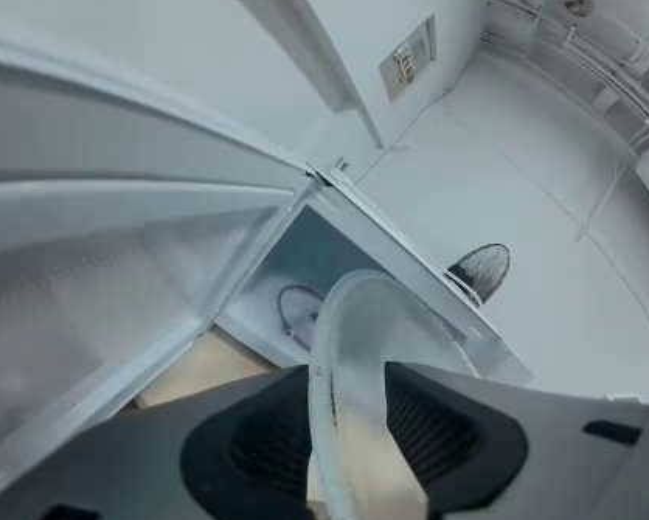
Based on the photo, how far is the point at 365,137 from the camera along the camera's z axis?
1641 mm

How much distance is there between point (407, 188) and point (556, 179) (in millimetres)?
1311

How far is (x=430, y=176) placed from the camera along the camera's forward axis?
5.883ft

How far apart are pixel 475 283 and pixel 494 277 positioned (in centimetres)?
14.1

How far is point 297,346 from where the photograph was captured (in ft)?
1.094

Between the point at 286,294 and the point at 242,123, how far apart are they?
1.029m

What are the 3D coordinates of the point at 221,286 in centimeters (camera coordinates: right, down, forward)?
(-10.7, 2.8, 23.7)

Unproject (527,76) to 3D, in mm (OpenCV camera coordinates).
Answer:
(1833, -1687, 1325)

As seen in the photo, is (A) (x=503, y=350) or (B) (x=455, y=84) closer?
(A) (x=503, y=350)

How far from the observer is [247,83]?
0.892 m

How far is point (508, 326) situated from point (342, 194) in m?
2.069

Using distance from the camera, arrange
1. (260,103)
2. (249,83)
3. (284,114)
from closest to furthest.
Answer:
(249,83) → (260,103) → (284,114)

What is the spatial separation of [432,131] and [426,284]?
2.083m

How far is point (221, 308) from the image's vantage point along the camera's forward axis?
28.2 cm

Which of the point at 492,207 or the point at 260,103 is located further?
the point at 492,207

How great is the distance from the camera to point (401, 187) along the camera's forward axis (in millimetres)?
1897

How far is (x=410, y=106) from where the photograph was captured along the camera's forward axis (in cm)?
160.6

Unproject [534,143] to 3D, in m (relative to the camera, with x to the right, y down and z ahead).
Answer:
(1.766, -0.979, 1.394)

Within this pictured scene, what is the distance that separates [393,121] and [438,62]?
614 millimetres

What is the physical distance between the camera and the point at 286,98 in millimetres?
1095

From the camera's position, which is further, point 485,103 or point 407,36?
point 485,103

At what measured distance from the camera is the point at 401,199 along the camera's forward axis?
1900mm

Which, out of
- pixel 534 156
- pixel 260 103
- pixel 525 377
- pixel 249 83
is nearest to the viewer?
pixel 525 377
